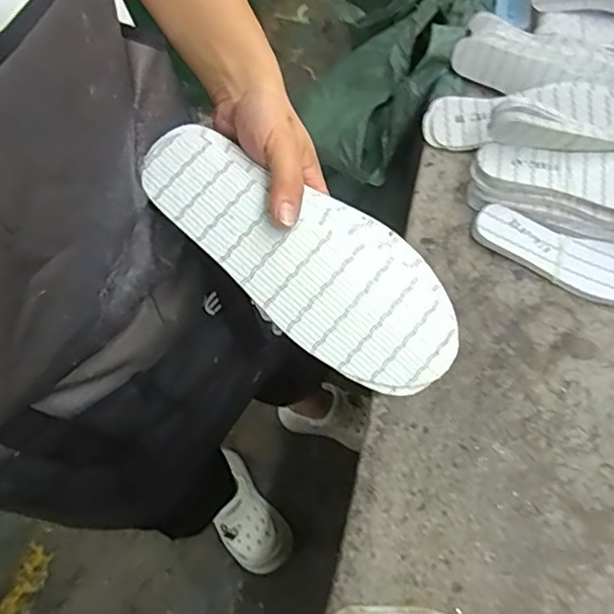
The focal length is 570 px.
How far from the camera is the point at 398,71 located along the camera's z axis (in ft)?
3.23

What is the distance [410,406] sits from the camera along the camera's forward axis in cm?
63.0

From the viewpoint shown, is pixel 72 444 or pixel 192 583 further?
pixel 192 583

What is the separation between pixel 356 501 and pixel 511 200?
1.309ft

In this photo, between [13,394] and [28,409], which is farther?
[28,409]

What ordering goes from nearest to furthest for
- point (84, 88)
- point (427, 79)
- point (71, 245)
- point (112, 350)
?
point (84, 88), point (71, 245), point (112, 350), point (427, 79)

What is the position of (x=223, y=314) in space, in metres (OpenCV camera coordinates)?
(-0.075, 0.005, 0.546)

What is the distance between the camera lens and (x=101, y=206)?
331mm

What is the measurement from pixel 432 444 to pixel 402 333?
270 mm

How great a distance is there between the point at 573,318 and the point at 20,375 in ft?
1.85

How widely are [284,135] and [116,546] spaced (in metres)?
1.13

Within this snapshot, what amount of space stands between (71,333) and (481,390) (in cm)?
43.4

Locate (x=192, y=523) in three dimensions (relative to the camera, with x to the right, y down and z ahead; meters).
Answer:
(-0.172, 0.332, 0.962)

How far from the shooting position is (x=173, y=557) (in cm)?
123.5

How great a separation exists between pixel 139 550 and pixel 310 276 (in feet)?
3.49

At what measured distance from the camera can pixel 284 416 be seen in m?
1.29

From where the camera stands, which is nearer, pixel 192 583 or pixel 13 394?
pixel 13 394

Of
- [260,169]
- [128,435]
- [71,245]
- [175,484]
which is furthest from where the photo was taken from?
[175,484]

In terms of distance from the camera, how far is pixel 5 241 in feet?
0.89

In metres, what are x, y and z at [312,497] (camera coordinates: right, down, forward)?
(0.018, 0.388, 1.245)

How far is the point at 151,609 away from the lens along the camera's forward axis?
3.909 feet

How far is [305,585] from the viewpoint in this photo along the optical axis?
1.18 metres

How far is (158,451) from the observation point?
59.1cm
